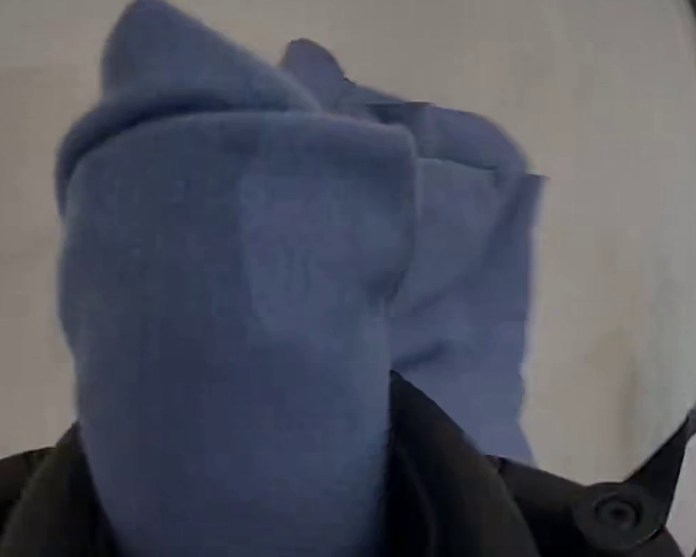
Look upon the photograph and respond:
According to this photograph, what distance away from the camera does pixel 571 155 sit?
0.984 feet

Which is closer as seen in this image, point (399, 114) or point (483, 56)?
point (399, 114)

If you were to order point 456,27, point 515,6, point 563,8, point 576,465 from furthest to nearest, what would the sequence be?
1. point 576,465
2. point 563,8
3. point 515,6
4. point 456,27

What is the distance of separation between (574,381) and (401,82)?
0.929 feet

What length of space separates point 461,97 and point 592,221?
182mm

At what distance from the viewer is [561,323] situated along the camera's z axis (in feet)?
0.981

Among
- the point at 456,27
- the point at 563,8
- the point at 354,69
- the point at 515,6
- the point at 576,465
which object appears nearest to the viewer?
the point at 354,69

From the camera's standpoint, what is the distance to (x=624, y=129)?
36.5 cm

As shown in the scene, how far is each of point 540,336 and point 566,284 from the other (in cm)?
5.0

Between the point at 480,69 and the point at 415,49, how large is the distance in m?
0.056

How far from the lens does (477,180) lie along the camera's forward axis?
23.6 cm

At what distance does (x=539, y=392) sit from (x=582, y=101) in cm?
25.0

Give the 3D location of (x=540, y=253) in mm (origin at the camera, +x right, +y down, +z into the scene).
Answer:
(140, -12, 279)

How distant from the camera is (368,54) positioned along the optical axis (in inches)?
7.75

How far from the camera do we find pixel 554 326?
29.3 cm

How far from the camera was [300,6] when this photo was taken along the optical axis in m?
0.178

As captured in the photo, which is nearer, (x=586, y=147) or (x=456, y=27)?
(x=456, y=27)

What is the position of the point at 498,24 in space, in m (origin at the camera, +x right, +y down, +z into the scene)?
(0.120, -0.178, 0.252)

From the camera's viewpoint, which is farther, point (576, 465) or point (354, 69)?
point (576, 465)

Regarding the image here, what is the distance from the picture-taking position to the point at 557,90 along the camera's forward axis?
0.953ft

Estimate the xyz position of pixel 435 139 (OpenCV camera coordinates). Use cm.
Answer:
(5.1, -7.6, 21.8)

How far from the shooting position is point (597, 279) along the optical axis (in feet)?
1.080

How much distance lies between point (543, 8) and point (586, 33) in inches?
3.30
